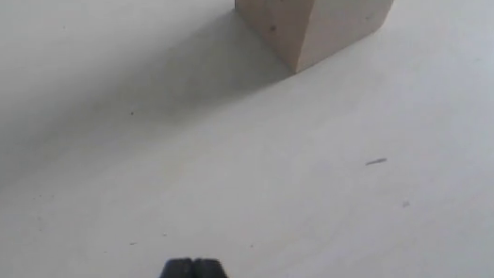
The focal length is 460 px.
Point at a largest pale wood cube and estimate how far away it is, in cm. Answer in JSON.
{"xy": [312, 12], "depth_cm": 27.9}
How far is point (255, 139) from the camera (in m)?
0.311
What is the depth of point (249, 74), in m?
0.334
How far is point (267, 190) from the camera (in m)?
0.294
